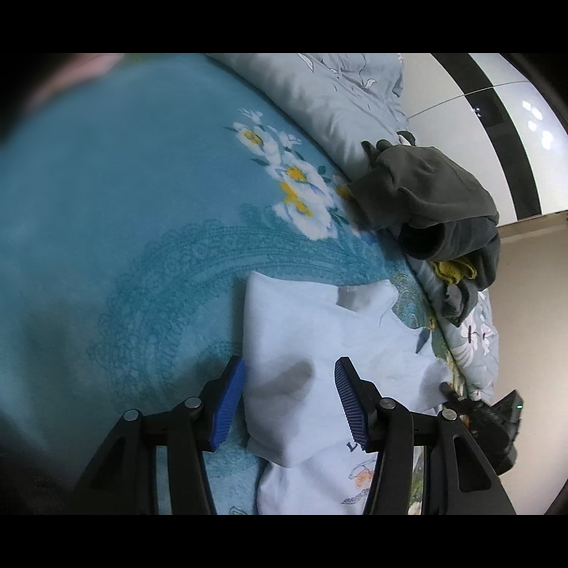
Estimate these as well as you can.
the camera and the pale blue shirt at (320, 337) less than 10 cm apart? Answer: No
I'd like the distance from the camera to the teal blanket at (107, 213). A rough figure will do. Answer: 10 cm
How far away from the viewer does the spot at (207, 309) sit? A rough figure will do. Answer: 13 cm
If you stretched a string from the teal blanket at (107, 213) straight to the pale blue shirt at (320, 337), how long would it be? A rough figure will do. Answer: 18 cm
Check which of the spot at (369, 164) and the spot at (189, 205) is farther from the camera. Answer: The spot at (369, 164)
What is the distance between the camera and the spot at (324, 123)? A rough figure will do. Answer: 21 cm
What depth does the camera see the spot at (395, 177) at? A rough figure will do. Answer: 20 cm
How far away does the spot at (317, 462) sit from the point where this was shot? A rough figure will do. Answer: 15 cm
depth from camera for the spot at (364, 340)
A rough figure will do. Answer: 20 cm
